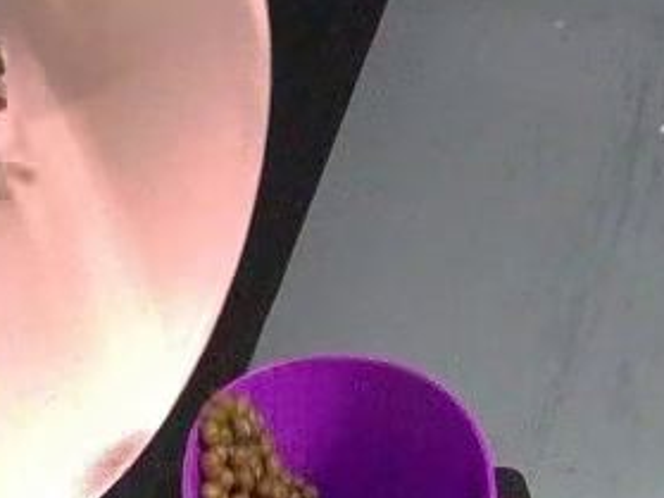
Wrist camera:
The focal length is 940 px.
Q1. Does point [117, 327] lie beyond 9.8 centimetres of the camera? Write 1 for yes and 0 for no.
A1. 1

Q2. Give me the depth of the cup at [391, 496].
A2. About 17.3 centimetres.

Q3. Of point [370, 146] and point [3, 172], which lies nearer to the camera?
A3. Point [3, 172].

